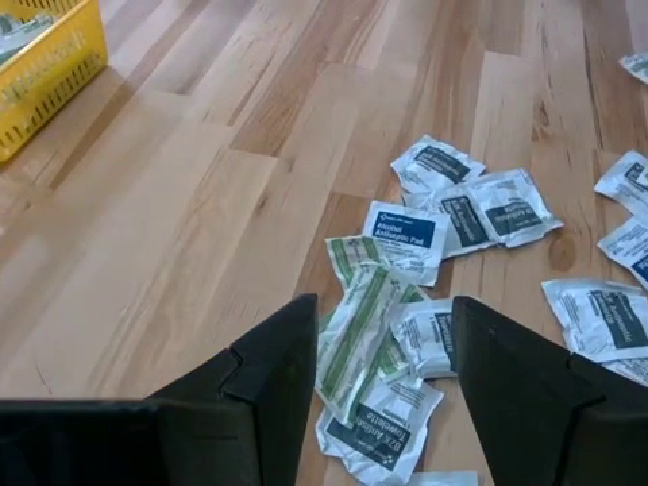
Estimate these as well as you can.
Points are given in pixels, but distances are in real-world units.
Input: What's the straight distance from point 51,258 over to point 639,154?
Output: 40.7 cm
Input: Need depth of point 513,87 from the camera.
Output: 35.9 cm
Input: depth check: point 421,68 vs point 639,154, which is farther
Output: Point 421,68
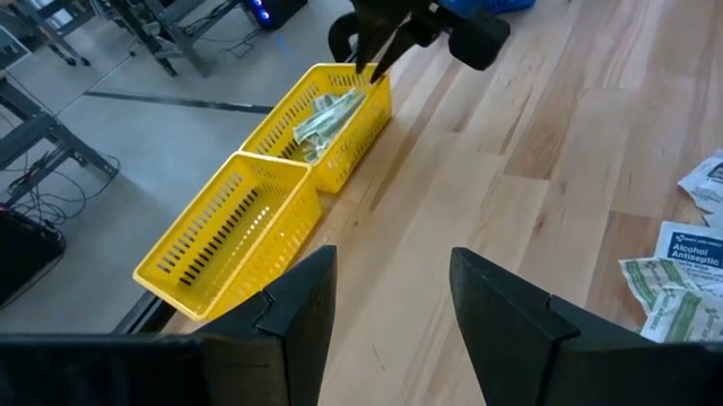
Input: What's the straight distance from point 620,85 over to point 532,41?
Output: 12.7 cm
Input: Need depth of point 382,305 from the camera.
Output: 27.9 cm
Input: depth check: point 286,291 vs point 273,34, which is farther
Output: Point 273,34
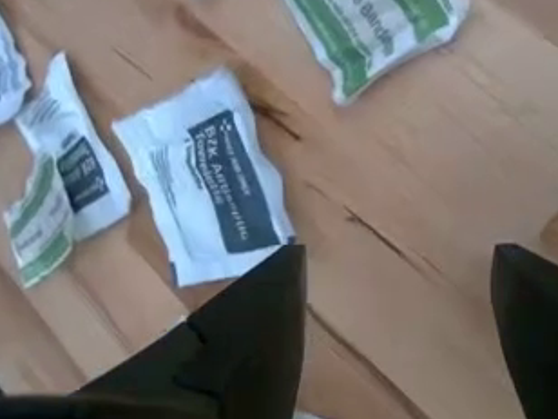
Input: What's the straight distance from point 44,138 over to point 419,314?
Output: 15.3 cm
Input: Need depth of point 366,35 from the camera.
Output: 11.5 cm
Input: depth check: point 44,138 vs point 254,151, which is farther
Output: Point 44,138
